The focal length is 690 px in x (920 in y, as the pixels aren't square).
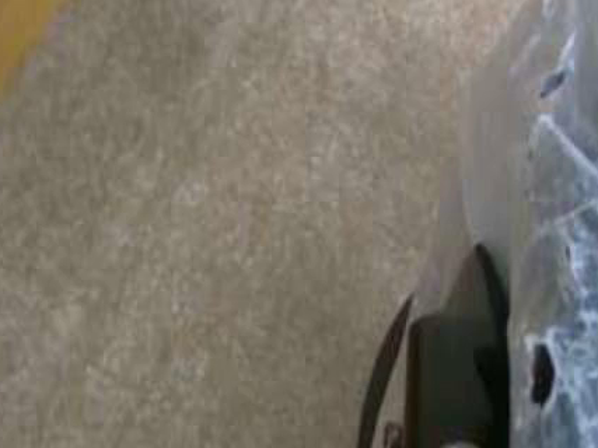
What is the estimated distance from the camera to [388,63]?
1.626ft

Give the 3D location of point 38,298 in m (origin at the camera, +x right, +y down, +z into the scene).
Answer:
(-0.152, 0.035, 0.445)

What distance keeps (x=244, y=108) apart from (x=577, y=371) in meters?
0.415

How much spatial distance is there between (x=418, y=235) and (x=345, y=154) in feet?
0.219

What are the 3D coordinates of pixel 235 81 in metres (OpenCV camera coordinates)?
(-0.041, -0.073, 0.500)

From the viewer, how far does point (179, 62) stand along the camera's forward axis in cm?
50.7

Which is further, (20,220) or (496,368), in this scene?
(20,220)

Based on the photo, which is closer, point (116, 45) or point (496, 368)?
point (496, 368)

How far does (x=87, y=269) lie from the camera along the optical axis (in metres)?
0.451

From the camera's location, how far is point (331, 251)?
45.0 cm

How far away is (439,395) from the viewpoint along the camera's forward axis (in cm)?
11.2

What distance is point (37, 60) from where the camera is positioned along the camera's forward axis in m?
0.510

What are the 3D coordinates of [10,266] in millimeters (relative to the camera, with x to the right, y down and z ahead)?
(-170, 21, 454)

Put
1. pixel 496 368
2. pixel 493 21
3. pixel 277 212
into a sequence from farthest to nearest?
pixel 493 21 → pixel 277 212 → pixel 496 368

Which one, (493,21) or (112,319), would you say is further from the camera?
(493,21)

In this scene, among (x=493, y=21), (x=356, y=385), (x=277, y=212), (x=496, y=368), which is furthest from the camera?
(x=493, y=21)

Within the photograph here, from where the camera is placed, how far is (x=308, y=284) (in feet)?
1.449

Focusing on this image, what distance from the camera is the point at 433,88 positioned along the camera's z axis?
486 mm

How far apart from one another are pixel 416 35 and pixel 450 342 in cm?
40.4

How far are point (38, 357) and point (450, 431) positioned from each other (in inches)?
14.52

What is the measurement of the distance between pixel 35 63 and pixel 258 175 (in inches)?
6.34

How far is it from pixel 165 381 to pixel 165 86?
16.0 centimetres

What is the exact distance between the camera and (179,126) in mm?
487
